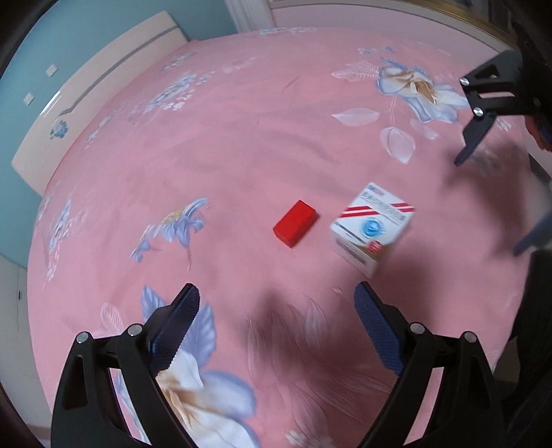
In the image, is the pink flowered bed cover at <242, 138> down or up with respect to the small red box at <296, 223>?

up

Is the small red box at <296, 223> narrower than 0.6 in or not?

no

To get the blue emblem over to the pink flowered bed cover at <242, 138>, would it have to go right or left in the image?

left

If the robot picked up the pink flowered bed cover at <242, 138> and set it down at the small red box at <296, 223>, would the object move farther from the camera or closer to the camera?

closer

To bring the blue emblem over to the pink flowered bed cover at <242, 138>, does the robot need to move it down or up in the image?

up

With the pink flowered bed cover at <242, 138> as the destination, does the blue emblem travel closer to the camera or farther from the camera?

farther

